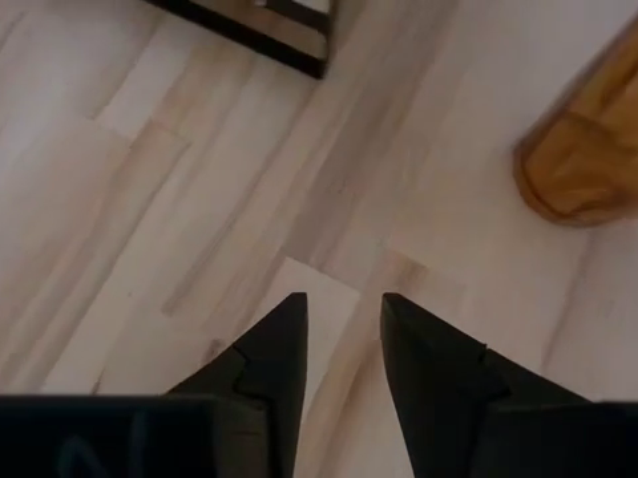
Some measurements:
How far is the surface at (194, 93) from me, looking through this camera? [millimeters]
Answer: The depth is 227 mm.
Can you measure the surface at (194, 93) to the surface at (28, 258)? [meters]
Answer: roughly 0.116 m
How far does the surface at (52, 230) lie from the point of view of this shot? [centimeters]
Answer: 20.6 cm from the camera.
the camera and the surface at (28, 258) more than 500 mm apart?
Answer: No.
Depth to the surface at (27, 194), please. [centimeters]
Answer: About 20.9 cm.
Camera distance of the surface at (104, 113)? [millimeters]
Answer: About 221 mm.
